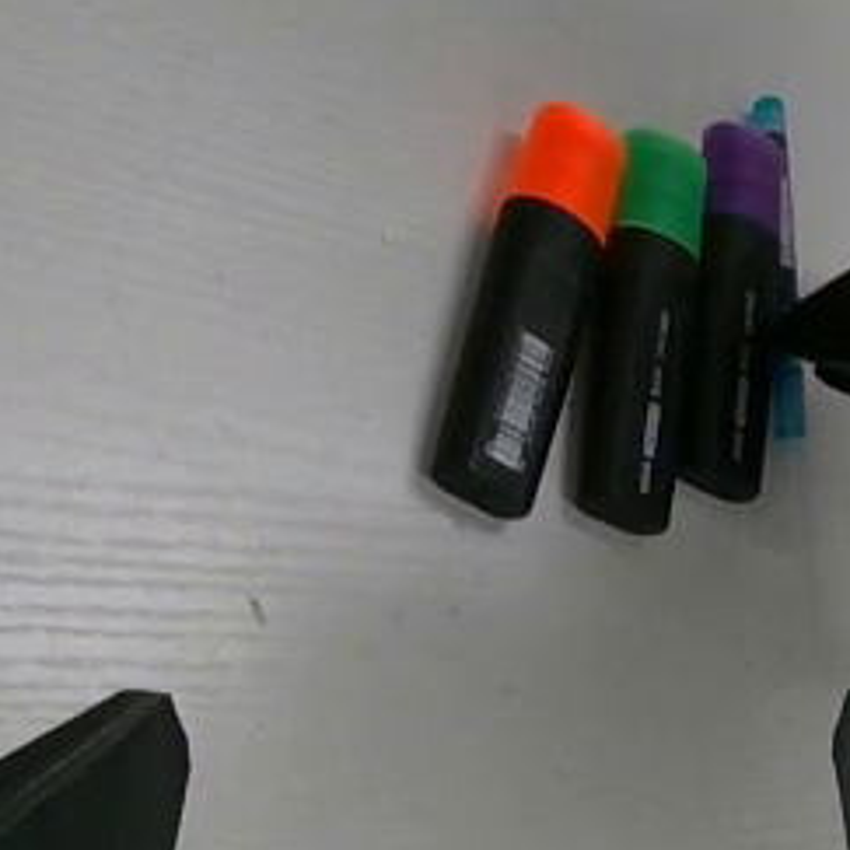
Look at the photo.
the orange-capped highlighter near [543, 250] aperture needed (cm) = 2.4
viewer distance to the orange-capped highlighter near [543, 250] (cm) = 30.2
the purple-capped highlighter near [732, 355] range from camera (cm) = 33.3
